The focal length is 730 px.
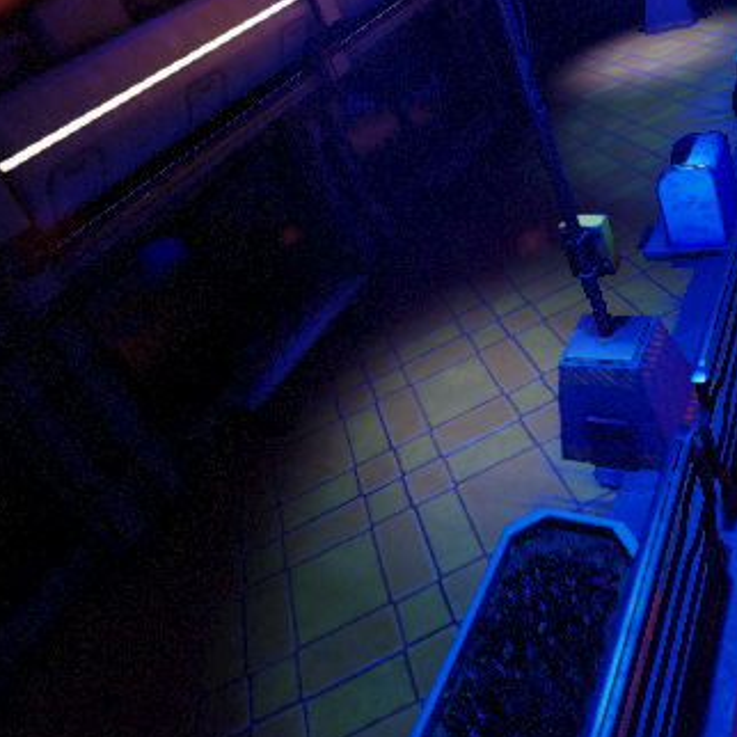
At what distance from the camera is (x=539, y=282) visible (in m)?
9.29

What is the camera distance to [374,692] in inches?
239

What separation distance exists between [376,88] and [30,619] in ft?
28.9

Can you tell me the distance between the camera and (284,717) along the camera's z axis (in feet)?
20.5

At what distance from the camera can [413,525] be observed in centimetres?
715

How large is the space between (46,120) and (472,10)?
943 cm

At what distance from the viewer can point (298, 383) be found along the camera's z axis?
32.0 feet

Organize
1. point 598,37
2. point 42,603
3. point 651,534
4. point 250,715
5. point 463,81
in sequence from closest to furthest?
point 651,534 → point 250,715 → point 42,603 → point 463,81 → point 598,37

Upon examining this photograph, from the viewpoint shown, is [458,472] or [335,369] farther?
[335,369]

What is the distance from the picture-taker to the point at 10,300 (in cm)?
644

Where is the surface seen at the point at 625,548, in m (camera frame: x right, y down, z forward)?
(1.70, 1.14, 5.06)

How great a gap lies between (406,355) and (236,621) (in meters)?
3.58

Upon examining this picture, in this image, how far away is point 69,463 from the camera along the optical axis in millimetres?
7782

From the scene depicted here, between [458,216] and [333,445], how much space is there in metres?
4.91

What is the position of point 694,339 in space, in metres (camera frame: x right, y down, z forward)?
(3.30, -0.32, 7.36)

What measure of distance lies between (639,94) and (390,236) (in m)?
5.57

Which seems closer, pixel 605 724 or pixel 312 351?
pixel 605 724

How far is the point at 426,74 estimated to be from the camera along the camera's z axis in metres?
12.9

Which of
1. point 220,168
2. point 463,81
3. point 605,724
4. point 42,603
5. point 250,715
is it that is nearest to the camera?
point 605,724

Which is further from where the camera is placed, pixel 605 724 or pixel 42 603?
pixel 42 603

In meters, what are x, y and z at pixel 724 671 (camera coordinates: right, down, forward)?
(2.16, 1.78, 4.77)

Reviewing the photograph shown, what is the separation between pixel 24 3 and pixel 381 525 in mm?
6439

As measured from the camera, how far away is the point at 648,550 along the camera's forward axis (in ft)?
13.4
